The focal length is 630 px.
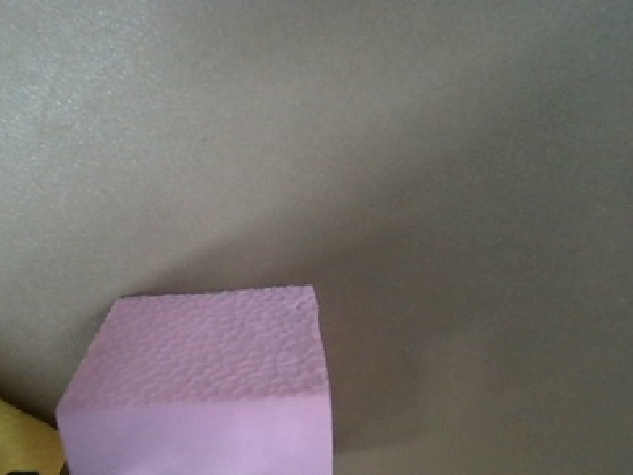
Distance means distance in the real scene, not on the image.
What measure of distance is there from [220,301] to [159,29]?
75mm

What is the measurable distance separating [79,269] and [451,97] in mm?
116

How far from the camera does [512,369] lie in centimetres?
20.0

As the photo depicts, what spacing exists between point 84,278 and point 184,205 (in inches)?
1.50

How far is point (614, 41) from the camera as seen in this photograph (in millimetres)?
172

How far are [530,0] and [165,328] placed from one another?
0.417 feet

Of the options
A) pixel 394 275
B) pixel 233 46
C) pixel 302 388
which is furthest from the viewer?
pixel 394 275

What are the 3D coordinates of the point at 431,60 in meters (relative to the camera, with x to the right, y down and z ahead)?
(0.030, -0.046, 0.170)

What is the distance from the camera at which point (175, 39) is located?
0.536ft

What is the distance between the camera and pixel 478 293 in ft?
0.627

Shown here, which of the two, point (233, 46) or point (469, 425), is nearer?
point (233, 46)

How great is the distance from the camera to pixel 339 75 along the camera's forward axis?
0.169m

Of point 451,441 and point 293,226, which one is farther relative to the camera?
point 451,441

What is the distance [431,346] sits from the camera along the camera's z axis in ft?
0.641

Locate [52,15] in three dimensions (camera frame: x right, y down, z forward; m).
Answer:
(-0.068, -0.057, 0.159)

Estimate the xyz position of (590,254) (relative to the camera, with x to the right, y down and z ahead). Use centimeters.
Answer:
(8.0, 0.5, 19.0)

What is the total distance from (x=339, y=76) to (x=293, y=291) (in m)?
0.061

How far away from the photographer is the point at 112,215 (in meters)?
0.176

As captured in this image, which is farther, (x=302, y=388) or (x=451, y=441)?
(x=451, y=441)

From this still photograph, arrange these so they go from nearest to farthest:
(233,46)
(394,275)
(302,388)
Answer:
(302,388)
(233,46)
(394,275)

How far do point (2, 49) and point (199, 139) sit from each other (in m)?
0.056

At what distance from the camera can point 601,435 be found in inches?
8.24

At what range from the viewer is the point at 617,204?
0.186 meters
